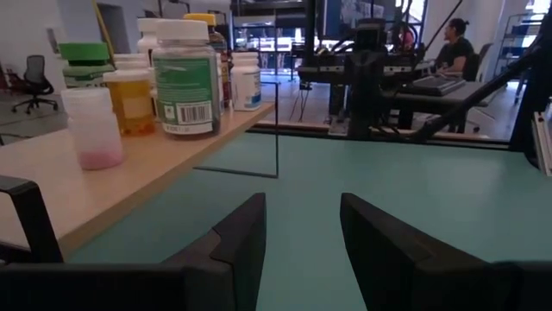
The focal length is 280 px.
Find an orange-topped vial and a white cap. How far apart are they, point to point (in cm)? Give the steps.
Orange-topped vial: at (127, 82), depth: about 29.3 cm
White cap: at (175, 29), depth: about 26.8 cm
Gap in the image plane: about 7.5 cm
Depth gap = 29.3 - 26.8 = 2.5 cm
Total distance = sqrt(gap in the image plane^2 + depth gap^2) = sqrt(7.5^2 + 2.5^2) = 7.9 cm
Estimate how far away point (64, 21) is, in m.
4.15
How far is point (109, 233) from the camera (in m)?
0.38
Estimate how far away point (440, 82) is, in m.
1.21
